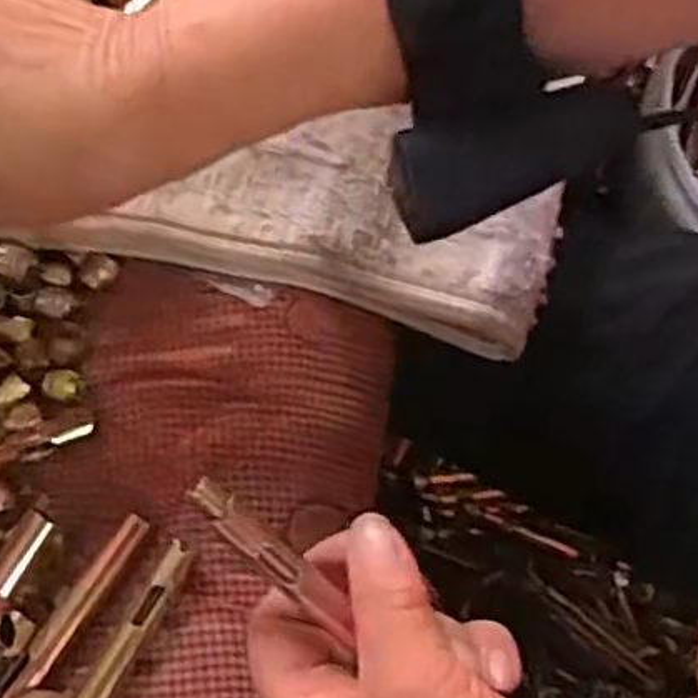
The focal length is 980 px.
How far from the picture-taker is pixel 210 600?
1.036 ft

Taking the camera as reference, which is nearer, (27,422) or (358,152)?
(27,422)

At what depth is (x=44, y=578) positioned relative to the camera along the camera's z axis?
320mm

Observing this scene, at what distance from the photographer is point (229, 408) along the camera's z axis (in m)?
0.344

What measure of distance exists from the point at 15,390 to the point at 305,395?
0.346 ft

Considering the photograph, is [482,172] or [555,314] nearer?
[482,172]

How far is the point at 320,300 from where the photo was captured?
0.365 m

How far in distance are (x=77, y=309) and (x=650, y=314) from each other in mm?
259

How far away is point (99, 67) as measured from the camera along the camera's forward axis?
0.281 meters

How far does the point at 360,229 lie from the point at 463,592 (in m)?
0.314

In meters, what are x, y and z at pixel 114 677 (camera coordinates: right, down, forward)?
(-0.073, 0.102, 0.297)

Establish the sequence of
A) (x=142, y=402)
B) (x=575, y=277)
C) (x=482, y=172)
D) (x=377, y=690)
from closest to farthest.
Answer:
(x=377, y=690) → (x=482, y=172) → (x=142, y=402) → (x=575, y=277)

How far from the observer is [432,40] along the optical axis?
0.950 ft

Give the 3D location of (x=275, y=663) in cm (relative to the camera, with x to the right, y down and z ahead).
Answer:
(-2.1, 9.0, 27.8)

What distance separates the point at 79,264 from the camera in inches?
14.40

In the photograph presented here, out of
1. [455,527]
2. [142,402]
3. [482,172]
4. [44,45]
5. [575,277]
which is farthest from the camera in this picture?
[455,527]

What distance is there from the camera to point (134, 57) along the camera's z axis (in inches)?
11.12

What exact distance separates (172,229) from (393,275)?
8.5 centimetres

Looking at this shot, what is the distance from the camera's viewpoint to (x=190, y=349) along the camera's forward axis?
352 mm

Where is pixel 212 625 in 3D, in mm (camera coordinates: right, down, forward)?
(-44, 90, 313)

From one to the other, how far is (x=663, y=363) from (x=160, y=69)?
0.938ft

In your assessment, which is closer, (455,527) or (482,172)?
(482,172)

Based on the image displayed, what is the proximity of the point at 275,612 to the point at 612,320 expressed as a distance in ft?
0.803
